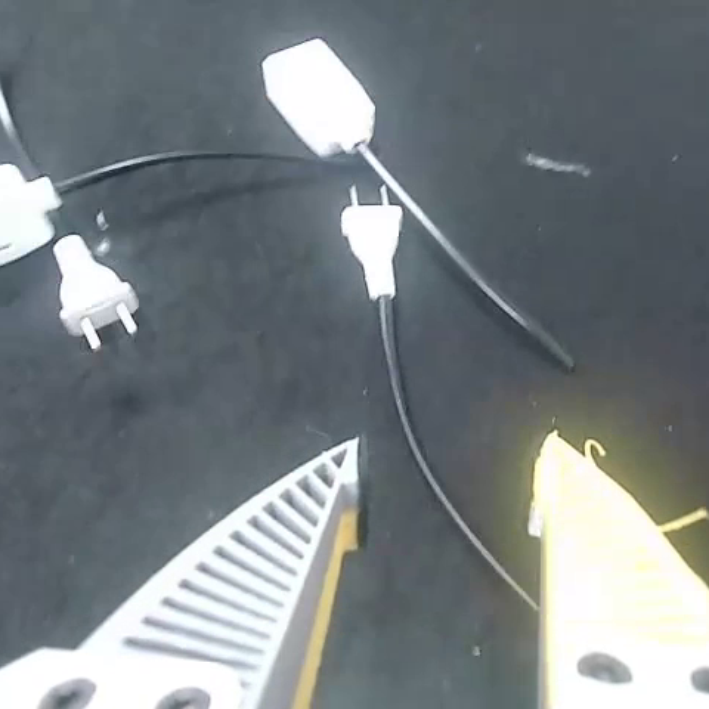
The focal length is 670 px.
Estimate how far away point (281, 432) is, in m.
0.227
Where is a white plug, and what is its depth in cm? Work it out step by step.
Position in the image: (313, 89)
Endpoints: (288, 122), (352, 74)
Size in the image = sqrt((352 - 288)**2 + (122 - 74)**2) = 80 px
Physical size ~ 3.4 cm
Distance from the camera = focal length * physical size / size in the image = 670 * 3.4 / 80 = 28.5 cm
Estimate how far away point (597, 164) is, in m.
0.306
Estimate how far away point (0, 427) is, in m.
0.217
